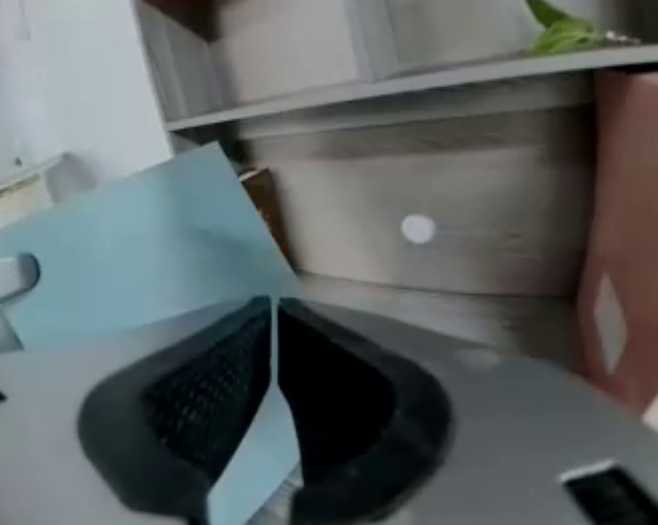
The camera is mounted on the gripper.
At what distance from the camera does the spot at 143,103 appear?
The depth is 550 mm.
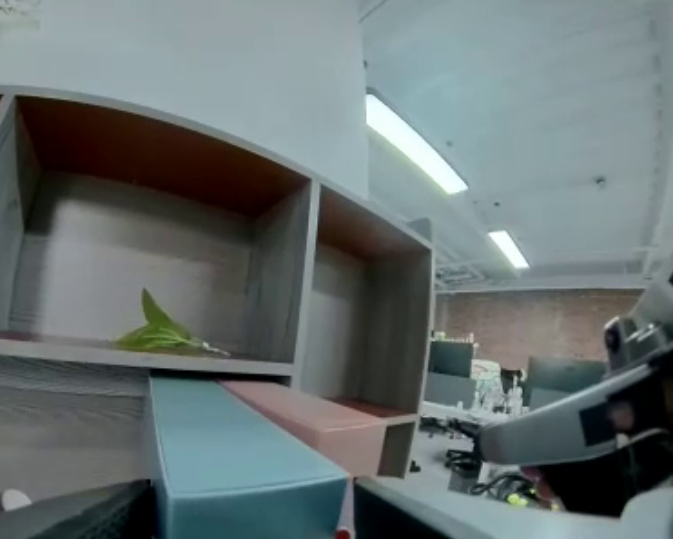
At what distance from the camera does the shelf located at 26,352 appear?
The depth is 101 mm.
